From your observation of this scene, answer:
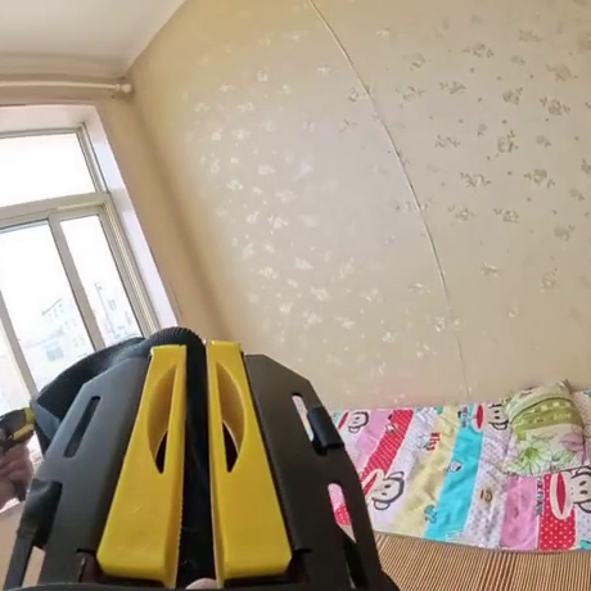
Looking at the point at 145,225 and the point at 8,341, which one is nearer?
the point at 8,341

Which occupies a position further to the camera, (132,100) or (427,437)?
(132,100)

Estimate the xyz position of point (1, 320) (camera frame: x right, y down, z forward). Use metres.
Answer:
(-1.557, 0.090, 1.504)

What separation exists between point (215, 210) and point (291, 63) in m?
1.00

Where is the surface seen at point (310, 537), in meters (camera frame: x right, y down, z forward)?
(0.005, 0.046, 0.061)

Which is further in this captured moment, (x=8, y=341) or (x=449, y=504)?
(x=8, y=341)

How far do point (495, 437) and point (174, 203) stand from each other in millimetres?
2336

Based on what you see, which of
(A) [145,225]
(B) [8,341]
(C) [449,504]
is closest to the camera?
(C) [449,504]

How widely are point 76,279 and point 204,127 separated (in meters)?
1.26

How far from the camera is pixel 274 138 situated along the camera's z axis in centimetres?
193.2

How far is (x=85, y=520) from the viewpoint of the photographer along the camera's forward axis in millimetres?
51

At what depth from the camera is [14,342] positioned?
1.53m

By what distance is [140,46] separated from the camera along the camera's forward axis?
222.5 cm

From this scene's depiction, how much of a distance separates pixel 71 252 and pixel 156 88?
1.34 metres

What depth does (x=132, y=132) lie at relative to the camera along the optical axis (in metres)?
2.34

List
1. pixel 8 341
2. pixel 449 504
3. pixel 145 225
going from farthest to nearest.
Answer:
pixel 145 225 → pixel 8 341 → pixel 449 504

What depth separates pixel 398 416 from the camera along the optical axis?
180.1cm

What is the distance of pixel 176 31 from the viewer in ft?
6.72

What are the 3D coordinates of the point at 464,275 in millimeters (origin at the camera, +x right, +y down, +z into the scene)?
(769, -104, 1604)

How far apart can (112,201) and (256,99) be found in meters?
1.20

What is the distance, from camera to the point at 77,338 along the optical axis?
6.112 ft

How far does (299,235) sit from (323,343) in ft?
2.01

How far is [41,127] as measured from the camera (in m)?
2.00
